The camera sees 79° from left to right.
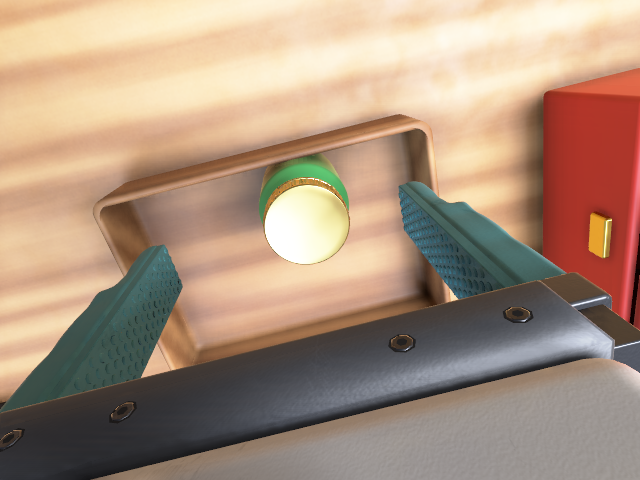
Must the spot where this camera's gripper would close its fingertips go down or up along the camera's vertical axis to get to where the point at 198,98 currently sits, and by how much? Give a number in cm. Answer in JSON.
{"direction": "up", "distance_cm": 9.7}

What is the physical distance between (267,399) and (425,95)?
0.880ft

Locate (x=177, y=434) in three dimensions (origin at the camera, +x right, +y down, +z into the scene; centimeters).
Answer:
(-2.2, 3.0, 6.1)

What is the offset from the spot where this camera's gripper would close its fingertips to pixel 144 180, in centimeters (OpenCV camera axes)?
(-10.7, -4.0, 8.5)

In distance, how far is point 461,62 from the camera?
0.28m

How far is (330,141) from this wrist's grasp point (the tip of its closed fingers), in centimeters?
8.6

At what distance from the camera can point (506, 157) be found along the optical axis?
0.30m

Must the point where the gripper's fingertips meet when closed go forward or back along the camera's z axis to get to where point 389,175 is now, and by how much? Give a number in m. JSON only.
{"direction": "forward", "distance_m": 0.112}

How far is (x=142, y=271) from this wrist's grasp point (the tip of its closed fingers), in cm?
6.4

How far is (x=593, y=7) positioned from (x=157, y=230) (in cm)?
35.0

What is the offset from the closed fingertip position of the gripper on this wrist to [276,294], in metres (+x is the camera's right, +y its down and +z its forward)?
(-0.021, 0.047, 0.144)

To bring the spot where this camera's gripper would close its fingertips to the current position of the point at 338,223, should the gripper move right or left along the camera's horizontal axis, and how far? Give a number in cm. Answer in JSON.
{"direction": "right", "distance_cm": 2.5}

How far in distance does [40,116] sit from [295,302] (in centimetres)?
22.9

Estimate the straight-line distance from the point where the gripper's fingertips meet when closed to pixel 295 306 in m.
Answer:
0.16

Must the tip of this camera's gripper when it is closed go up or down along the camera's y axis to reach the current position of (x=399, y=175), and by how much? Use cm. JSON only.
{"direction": "up", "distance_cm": 4.8}

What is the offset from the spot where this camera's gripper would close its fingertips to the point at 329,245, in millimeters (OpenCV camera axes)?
(21, 4, 32)

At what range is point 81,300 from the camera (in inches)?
12.65

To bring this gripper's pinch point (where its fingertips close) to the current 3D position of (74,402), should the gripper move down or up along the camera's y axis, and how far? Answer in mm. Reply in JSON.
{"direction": "down", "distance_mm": 32}

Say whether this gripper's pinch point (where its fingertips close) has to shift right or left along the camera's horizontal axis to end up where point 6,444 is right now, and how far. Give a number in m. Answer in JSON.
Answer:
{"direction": "left", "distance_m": 0.039}

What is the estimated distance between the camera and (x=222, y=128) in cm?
27.9
